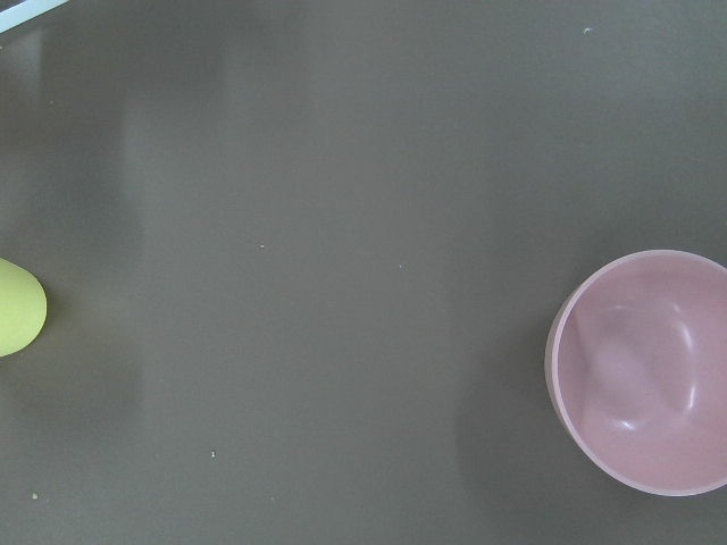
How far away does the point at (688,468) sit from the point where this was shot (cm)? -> 31.9 cm
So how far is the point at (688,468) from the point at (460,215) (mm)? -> 208 mm
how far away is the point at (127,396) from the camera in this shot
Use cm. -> 32.9 cm
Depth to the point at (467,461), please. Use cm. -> 33.6 cm
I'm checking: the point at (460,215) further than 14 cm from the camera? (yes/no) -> Yes
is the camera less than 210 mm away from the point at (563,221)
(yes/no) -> No
